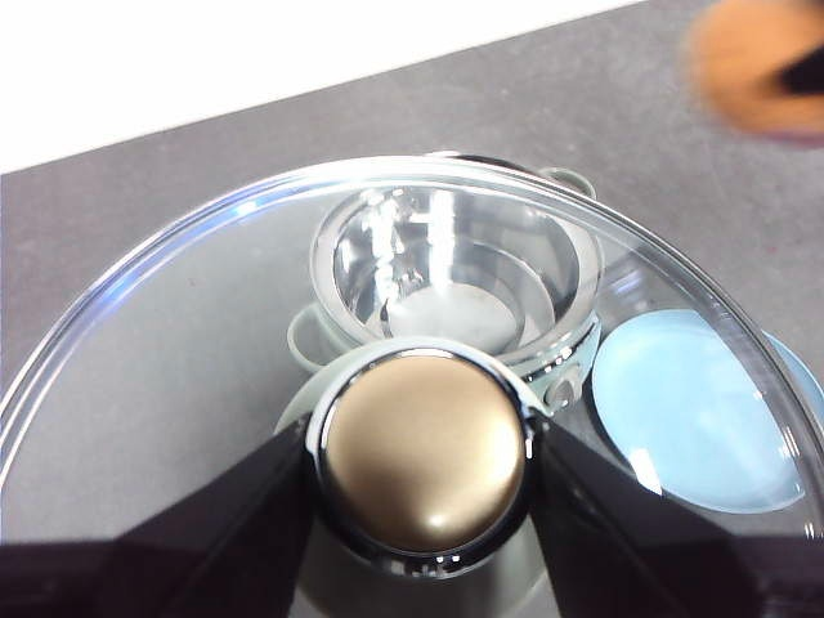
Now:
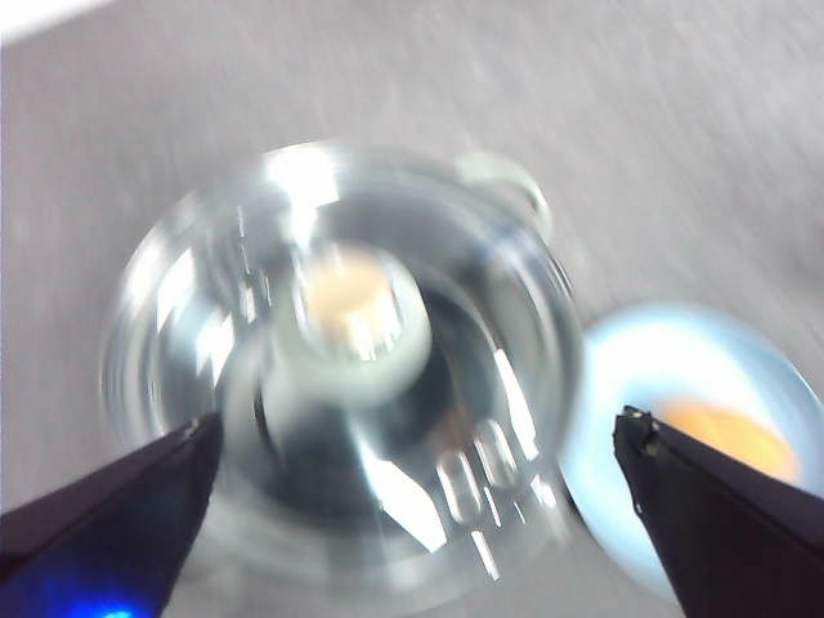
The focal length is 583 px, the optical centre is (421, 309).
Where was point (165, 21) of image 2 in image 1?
[362, 107]
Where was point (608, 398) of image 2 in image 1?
[643, 365]
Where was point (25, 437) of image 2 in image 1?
[226, 324]
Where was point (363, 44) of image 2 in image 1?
[492, 130]
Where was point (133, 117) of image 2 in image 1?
[331, 157]
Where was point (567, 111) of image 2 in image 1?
[638, 182]
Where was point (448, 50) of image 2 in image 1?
[553, 138]
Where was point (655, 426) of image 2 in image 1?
on the gripper
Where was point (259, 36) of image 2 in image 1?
[421, 120]
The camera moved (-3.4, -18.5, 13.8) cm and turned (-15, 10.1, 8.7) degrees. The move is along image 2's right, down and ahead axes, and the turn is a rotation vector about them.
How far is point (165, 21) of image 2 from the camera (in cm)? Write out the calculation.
Match in image 1: (362, 107)
Lens distortion: small
Corrected for the turn = (362, 107) rotated by (15, -10.1, -8.7) degrees = (189, -77)
Parallax in y = -77 - 21 = -98 px
Pixels from centre = -77 - 309 = -386 px
Depth = (focal length · move down - pixels from centre · move ahead) / parallax = (583 · (-18.5) - (-386) · 13.8) / (-98) = (-10785.5 - (-5326.8)) / (-98) = -5458.7 / (-98) = 55.7 cm
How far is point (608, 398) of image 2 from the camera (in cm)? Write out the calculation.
Match in image 1: (643, 365)
Lens distortion: small
Corrected for the turn = (643, 365) rotated by (15, -10.1, -8.7) degrees = (528, 187)
Parallax in y = 187 - 398 = -211 px
Pixels from centre = 187 - 309 = -122 px
Depth = (focal length · move down - pixels from centre · move ahead) / parallax = (583 · (-18.5) - (-122) · 13.8) / (-211) = (-10785.5 - (-1683.6)) / (-211) = -9101.9 / (-211) = 43.1 cm
